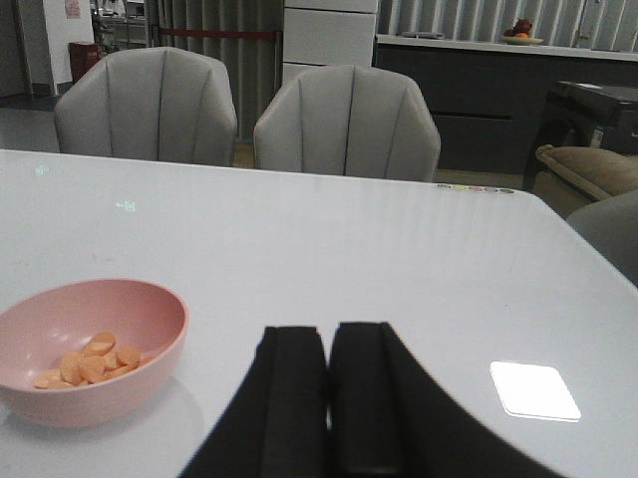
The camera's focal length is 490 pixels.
Input: Which has the larger distance to the camera, the spot at (x=587, y=120) or the spot at (x=149, y=310)?
Output: the spot at (x=587, y=120)
Input: Compare the depth of the spot at (x=215, y=404) and the spot at (x=492, y=305). Which is farther?
Output: the spot at (x=492, y=305)
Input: what depth is the spot at (x=352, y=415) at
(in cm)
Output: roughly 8 cm
Input: Camera distance of the spot at (x=38, y=333), in cm?
Output: roughly 36 cm
Input: How far away does the spot at (x=192, y=163) sit from the point where this was shot, in cm?
Output: roughly 135 cm
Input: For the log: distance between the spot at (x=215, y=404) and the spot at (x=492, y=305), in cm?
Output: roughly 31 cm
